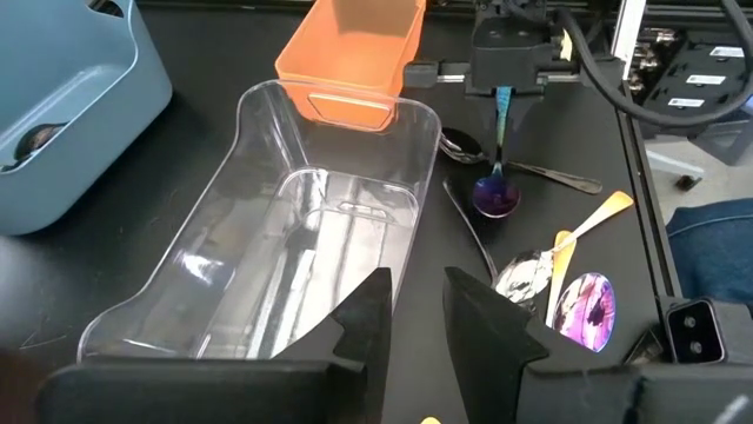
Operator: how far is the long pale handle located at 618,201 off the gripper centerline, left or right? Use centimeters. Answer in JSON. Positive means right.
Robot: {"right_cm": 22.0}
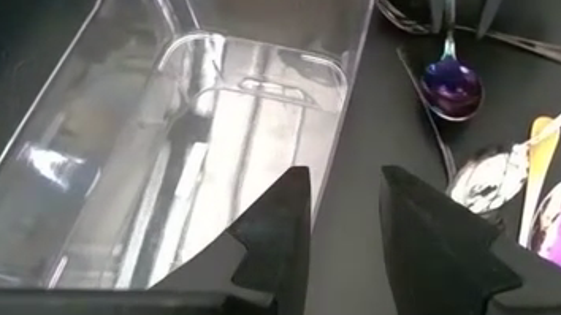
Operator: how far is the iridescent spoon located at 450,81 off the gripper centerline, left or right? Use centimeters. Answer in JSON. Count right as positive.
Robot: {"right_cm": 9.5}
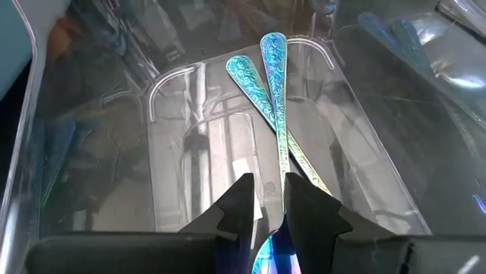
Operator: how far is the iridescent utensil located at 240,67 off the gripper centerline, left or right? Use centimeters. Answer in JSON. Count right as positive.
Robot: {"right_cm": -1.4}
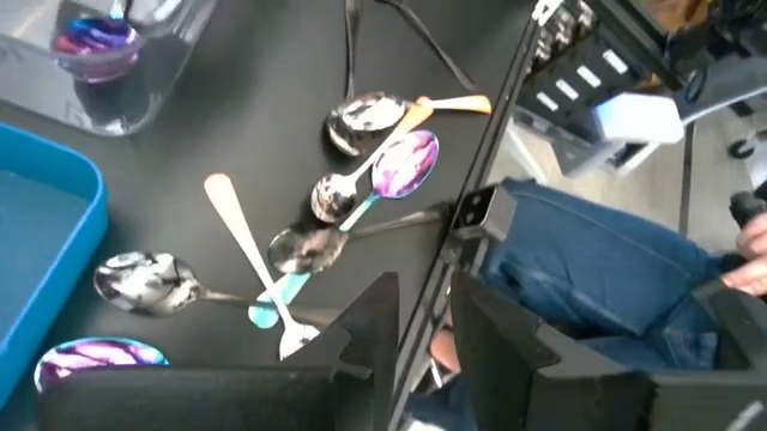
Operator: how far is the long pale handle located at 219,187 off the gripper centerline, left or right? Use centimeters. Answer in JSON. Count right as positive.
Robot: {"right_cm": -13.3}
